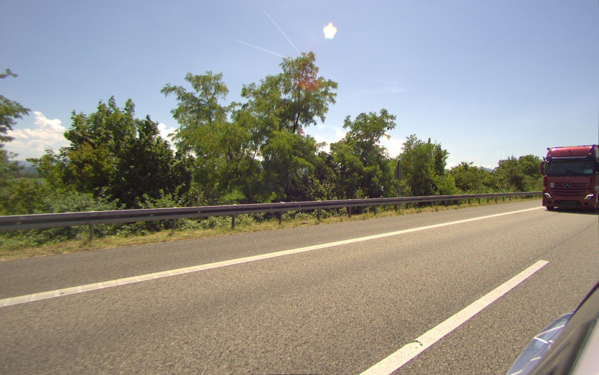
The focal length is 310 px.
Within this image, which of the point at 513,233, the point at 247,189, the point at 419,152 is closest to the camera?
the point at 513,233

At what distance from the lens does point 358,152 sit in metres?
19.5

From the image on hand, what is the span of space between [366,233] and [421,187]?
49.6 feet

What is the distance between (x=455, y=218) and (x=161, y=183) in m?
12.1

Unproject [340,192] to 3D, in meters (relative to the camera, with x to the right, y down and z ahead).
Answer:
(2.49, 0.45, 17.13)

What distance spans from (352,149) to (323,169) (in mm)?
3536

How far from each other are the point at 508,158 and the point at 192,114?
45.0 meters

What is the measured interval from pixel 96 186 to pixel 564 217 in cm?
2135

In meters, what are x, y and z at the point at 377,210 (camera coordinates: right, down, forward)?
(4.60, 1.46, 17.51)

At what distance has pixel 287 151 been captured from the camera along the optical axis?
14673 mm

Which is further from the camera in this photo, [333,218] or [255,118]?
[255,118]

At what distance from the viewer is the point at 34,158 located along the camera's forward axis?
9.79 meters

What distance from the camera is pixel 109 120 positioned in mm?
13491

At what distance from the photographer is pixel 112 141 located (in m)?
14.1

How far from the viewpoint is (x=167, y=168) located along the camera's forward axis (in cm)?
1222

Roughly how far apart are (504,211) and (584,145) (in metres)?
7.08

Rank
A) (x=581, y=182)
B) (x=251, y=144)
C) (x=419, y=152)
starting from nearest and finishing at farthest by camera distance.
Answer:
(x=251, y=144)
(x=581, y=182)
(x=419, y=152)

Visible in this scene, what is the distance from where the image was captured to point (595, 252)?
674 cm

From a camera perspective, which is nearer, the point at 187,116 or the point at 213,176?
the point at 213,176

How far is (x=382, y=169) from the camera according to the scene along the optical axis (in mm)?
20719

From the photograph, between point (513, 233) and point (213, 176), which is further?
point (213, 176)

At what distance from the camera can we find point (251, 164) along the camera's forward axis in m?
16.7

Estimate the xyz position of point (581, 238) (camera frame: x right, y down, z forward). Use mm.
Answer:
(7968, 1452, 8621)
